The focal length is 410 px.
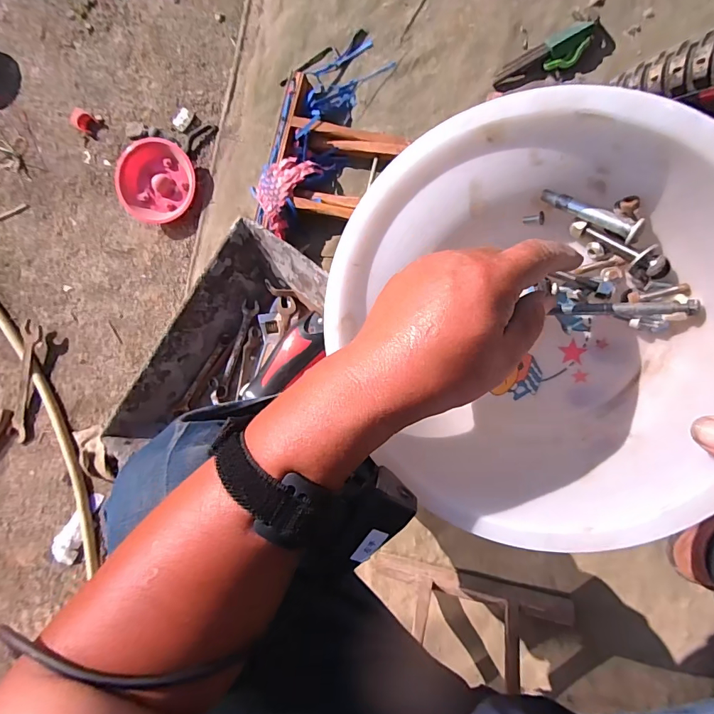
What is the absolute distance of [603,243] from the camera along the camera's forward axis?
0.845ft

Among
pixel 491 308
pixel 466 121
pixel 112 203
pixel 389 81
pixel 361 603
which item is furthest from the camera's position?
pixel 112 203

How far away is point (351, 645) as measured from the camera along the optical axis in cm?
33.0

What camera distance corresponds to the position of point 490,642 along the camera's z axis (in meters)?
0.684

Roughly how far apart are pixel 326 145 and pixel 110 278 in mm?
546

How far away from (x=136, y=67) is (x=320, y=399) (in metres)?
1.007

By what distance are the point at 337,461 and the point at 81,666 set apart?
0.492 ft

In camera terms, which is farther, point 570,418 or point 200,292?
point 200,292

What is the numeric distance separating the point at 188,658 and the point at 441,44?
0.878m

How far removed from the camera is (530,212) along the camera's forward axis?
28.4 centimetres

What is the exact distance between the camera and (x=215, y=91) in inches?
32.50

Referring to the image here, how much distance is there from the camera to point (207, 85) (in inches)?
32.65

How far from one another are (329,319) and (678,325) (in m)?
0.224

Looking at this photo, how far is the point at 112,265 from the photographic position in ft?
2.951

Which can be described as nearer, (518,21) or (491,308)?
(491,308)

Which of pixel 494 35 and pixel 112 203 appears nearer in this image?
pixel 494 35

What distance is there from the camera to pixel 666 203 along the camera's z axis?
0.744 ft

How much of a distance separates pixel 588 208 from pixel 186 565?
0.307m

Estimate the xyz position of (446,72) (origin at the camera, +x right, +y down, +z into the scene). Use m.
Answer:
(0.157, -0.495, 0.696)

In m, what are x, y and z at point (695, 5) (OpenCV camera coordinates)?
(0.527, -0.548, 0.604)

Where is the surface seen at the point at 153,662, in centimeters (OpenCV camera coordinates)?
(-9.6, 14.4, 20.5)

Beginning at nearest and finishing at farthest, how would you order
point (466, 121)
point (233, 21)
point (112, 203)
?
point (466, 121)
point (233, 21)
point (112, 203)

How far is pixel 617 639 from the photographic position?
2.126 feet
